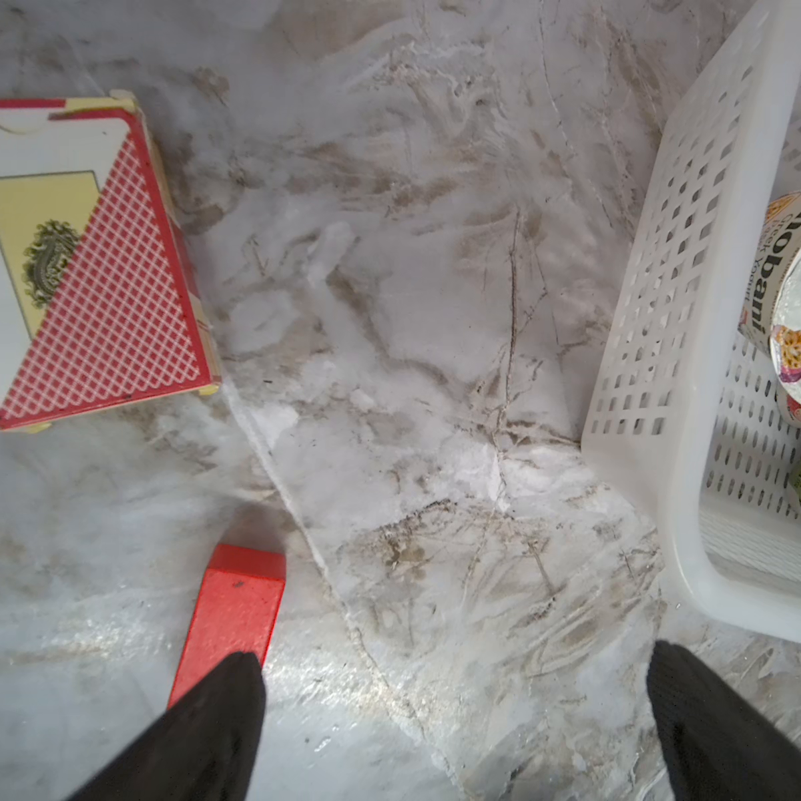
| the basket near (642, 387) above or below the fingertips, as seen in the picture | above |
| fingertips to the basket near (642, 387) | right: 2.8 inches, up: 0.7 inches and forward: 3.9 inches |
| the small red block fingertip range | 4.1 inches |
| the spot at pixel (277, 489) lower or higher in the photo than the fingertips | higher |
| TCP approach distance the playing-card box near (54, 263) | 3.5 inches |
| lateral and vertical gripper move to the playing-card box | left: 5.1 inches and up: 2.5 inches |
